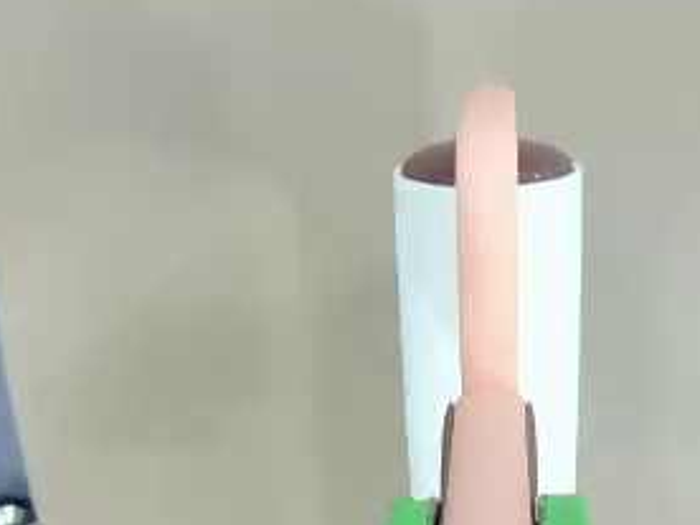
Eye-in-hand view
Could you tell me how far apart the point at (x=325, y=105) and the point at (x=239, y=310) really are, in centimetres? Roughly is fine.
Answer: around 7 centimetres
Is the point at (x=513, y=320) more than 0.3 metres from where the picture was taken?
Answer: no
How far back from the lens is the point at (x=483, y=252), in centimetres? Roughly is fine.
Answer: around 16 centimetres
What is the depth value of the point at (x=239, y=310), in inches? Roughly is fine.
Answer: around 11 inches
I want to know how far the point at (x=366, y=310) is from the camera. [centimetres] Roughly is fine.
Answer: around 30 centimetres
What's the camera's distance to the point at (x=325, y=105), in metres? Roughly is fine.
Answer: around 0.28 metres
